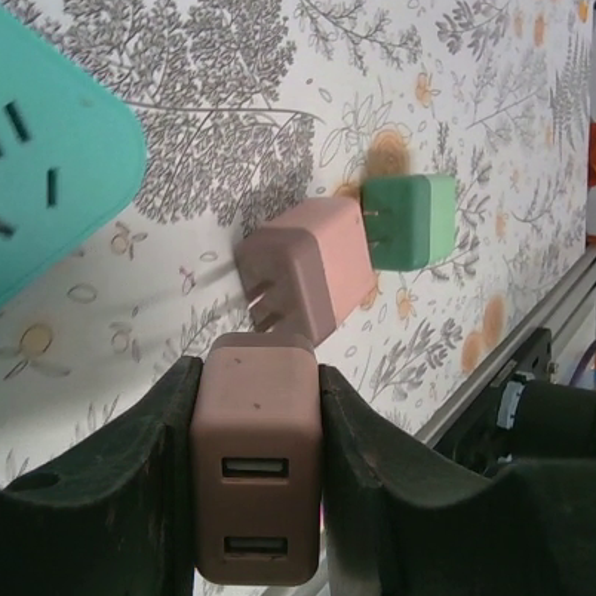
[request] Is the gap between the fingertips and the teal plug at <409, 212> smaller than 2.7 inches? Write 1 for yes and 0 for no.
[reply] 0
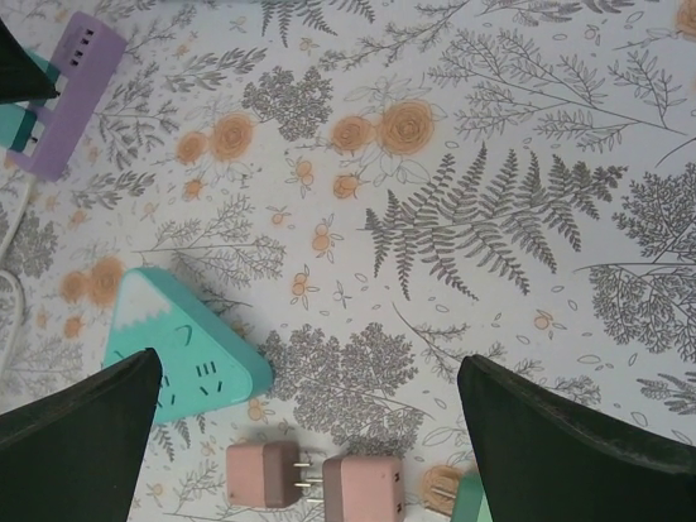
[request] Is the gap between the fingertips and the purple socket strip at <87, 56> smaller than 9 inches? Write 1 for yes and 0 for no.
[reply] 0
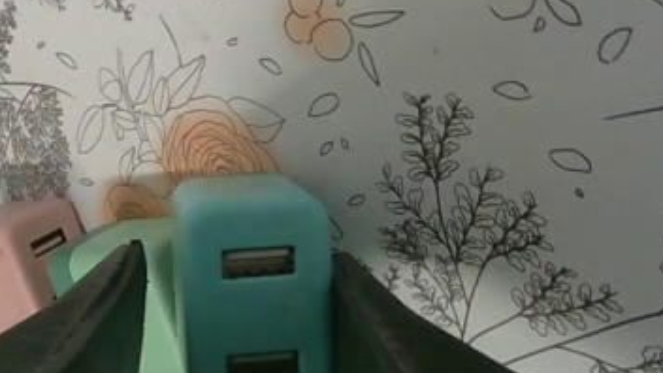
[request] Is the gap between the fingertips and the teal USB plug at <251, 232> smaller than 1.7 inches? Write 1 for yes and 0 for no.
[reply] 1
